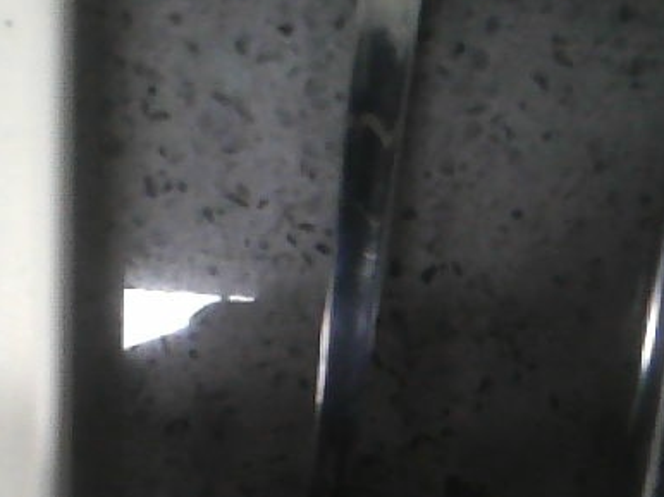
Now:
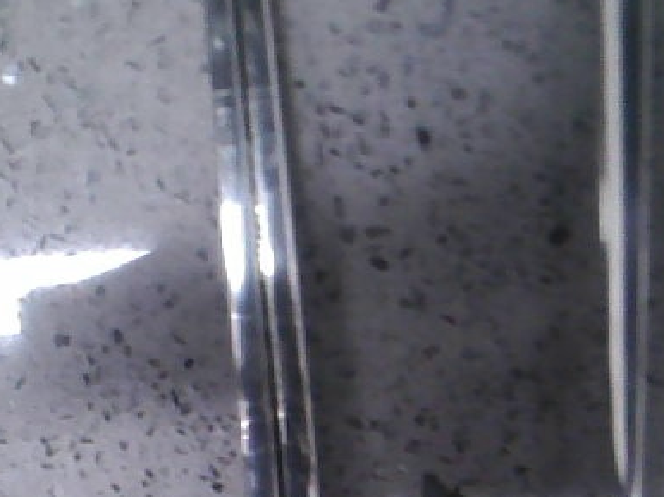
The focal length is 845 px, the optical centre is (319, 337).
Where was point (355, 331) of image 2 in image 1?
out of view
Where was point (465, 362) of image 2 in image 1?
out of view
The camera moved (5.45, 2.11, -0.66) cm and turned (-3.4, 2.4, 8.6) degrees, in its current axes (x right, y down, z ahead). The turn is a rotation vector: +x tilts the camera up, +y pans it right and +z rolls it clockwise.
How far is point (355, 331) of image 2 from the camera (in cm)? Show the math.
Match in image 1: out of view, so can't triangulate
Estimated depth ≈ 14.0 cm
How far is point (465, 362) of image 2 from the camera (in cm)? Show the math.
Match in image 1: out of view, so can't triangulate
Estimated depth ≈ 14.3 cm
